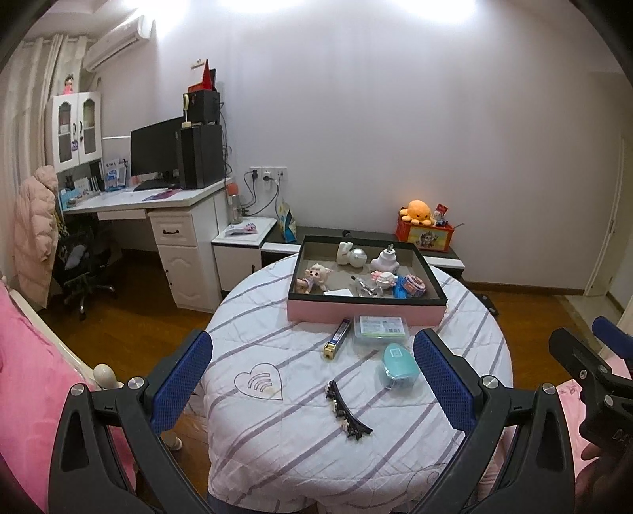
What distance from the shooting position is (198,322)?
1334 mm

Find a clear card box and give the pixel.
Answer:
[380,327]

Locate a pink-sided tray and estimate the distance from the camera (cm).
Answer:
(365,312), 39.0 cm

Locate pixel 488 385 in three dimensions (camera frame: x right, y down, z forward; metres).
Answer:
(0.060, 0.042, 0.058)

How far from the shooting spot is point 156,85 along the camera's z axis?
120.4 centimetres

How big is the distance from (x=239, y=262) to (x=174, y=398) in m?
1.346

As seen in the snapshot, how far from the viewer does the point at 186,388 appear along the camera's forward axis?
76 mm

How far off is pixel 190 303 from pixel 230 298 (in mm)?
1123

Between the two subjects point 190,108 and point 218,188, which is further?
point 218,188

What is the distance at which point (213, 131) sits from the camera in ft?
3.977

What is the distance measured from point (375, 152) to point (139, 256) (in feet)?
7.344

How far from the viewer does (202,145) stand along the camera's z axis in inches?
45.17

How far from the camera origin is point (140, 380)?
61 millimetres

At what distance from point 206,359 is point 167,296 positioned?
1732 mm

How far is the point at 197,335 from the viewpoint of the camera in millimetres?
93

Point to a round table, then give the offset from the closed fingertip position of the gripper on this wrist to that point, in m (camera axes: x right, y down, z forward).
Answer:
(276, 426), offset (-0.041, 0.164, 0.110)

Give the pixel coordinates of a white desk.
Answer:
(158, 206)

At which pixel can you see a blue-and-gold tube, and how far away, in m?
[338, 344], 0.351 m

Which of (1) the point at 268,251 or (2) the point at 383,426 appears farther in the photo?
(1) the point at 268,251

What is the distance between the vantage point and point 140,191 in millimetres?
1344

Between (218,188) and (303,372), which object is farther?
(218,188)

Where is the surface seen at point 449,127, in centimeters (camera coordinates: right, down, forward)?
(85.7, -82.7, 116.9)

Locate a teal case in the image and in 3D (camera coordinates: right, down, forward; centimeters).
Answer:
[397,365], at (11.8, 14.3, 29.5)
